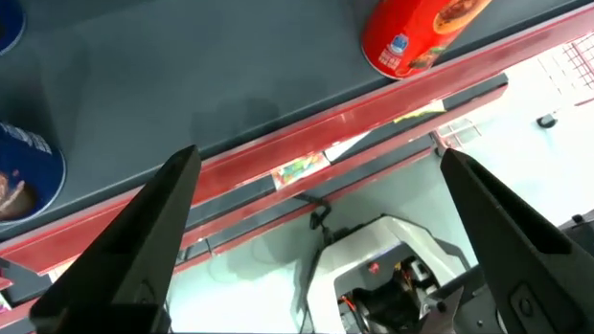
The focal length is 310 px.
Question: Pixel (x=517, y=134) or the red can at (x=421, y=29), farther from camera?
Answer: Pixel (x=517, y=134) is further away.

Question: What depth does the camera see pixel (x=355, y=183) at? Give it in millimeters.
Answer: The depth is 1111mm.

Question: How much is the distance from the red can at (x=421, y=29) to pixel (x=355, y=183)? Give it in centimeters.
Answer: approx 92.7cm

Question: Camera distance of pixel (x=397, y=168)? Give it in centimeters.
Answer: Depth: 115.1cm.

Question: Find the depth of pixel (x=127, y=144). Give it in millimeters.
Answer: 229mm.

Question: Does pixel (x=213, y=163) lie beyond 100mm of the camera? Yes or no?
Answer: Yes.

